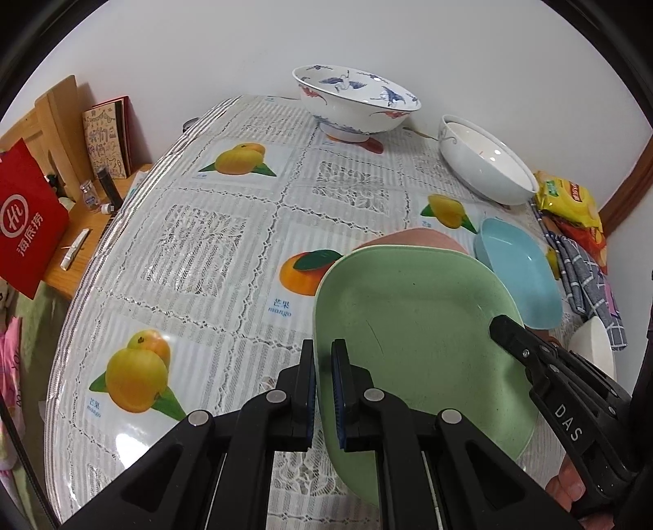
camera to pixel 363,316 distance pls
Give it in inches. The camera is 5.8 in from pixel 363,316.
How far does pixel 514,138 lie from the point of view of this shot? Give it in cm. Looks like 32.8 cm.
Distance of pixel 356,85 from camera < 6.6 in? no
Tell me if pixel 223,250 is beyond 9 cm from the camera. yes
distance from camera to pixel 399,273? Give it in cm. 15.4 cm.
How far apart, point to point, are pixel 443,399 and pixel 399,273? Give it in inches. Around 3.3 in, point to point.
